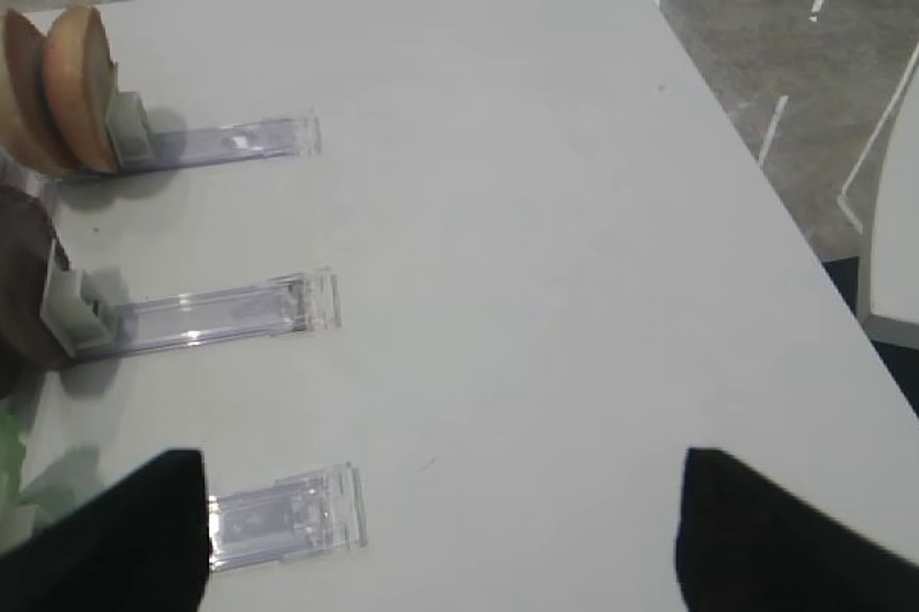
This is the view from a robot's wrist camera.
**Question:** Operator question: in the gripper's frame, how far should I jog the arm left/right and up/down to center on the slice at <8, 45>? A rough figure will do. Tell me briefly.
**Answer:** Go 21 cm left and 7 cm up.

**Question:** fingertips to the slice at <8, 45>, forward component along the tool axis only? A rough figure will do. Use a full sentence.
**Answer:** Along the tool axis, the slice at <8, 45> sits beyond the tool tip by 29 cm.

